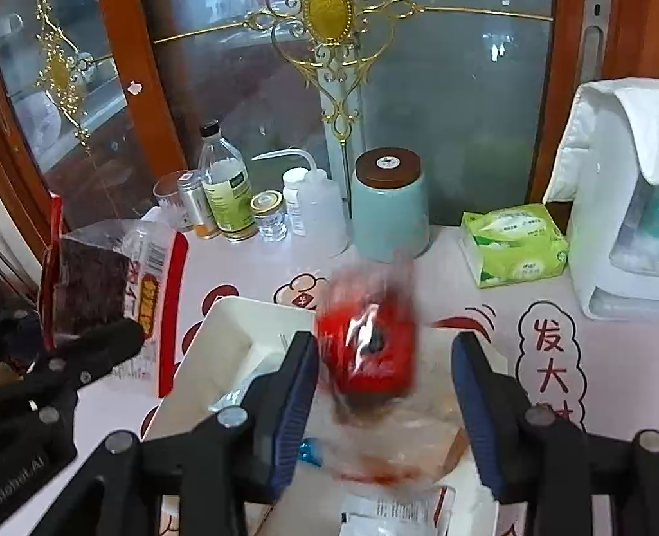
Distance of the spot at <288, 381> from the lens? It's 95 mm away.
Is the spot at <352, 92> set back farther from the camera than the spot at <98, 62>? no
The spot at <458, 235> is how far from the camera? Its depth is about 578 mm.
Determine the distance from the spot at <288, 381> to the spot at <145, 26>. I get 638 mm.
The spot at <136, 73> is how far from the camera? The camera is 554 mm from the spot at <136, 73>.
